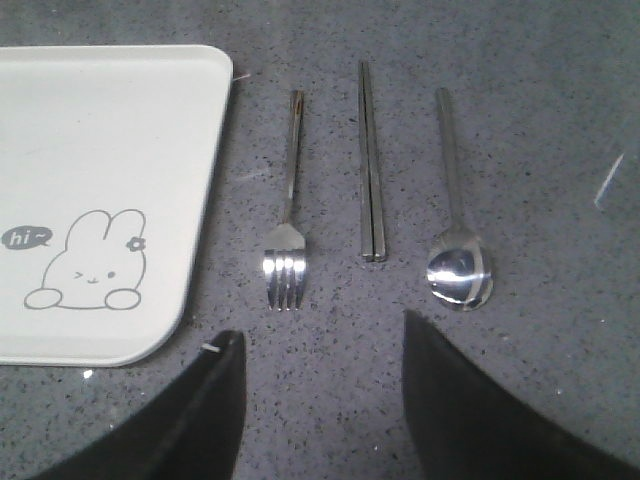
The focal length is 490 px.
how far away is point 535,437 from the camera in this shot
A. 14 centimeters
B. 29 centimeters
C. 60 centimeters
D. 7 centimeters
D.
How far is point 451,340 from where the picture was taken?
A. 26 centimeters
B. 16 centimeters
A.
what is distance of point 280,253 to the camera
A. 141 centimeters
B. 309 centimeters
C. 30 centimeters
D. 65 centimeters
C.
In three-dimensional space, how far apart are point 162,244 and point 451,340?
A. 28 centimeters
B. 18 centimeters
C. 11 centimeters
B.
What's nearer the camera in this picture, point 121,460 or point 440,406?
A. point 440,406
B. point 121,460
B.
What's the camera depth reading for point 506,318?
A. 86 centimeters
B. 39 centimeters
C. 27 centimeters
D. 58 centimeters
C.
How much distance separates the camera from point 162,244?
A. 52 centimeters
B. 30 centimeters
B.
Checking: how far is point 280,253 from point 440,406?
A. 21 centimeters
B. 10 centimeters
A.
